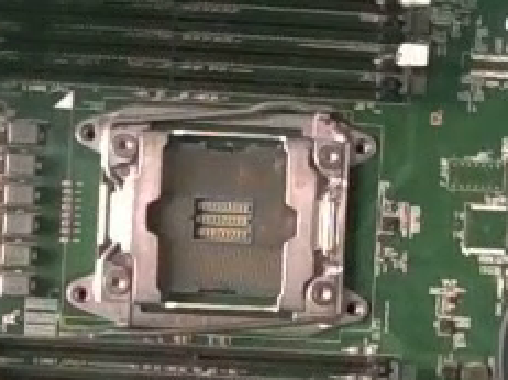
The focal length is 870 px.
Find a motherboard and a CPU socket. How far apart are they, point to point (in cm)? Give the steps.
Motherboard: at (168, 231), depth ≈ 29.7 cm
CPU socket: at (223, 207), depth ≈ 29.8 cm
Gap in the image plane ≈ 2.1 cm
Depth gap = 29.8 − 29.7 = 0.1 cm
Distance = √(gap in the image plane² + depth gap²) = √(2.1² + 0.1²) = 2.1 cm
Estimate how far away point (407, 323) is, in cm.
30.1
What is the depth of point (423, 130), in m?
0.301
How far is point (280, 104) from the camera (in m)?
0.297
